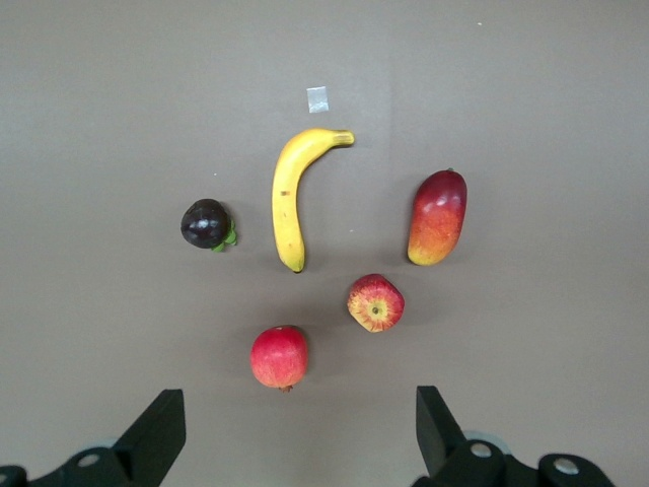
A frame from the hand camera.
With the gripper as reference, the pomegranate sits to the left.
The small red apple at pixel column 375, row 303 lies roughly 13 inches from the fingertips.
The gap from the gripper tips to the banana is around 14 inches.
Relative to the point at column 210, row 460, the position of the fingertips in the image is higher.
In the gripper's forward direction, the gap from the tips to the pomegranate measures 13 inches.
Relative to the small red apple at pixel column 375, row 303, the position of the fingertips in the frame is lower.
